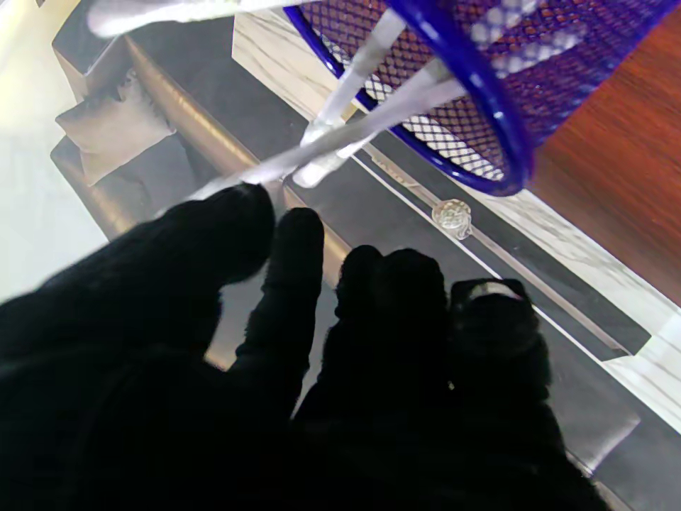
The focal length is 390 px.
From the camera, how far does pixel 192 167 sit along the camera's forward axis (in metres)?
0.531

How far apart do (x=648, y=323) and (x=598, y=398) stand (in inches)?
3.44

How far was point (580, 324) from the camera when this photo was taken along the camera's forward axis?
1.362 ft

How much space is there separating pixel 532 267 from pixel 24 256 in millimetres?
675

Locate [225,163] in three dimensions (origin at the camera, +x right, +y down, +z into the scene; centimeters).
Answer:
(-16.1, -12.8, 52.6)

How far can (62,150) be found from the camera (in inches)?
22.23

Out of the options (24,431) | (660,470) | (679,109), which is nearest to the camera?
(24,431)

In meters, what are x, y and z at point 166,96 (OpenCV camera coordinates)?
(-0.266, -0.242, 0.566)

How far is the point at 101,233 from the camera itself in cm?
52.1

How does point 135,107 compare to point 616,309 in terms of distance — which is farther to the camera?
point 135,107

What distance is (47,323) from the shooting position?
0.056 metres

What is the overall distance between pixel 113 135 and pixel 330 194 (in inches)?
14.14

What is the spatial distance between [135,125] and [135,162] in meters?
0.063

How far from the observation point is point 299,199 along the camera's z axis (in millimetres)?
493

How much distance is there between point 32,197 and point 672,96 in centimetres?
72.1

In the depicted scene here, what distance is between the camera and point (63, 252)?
52.2 centimetres

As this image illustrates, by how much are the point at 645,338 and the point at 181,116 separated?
2.042 ft

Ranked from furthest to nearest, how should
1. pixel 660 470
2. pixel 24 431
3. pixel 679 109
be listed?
1. pixel 660 470
2. pixel 679 109
3. pixel 24 431

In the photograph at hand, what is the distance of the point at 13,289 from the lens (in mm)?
518

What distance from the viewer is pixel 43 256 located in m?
0.523

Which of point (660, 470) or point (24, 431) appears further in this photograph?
point (660, 470)

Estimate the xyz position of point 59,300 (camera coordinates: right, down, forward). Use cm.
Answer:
(-4.6, 0.7, 6.0)

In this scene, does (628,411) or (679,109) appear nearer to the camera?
(679,109)
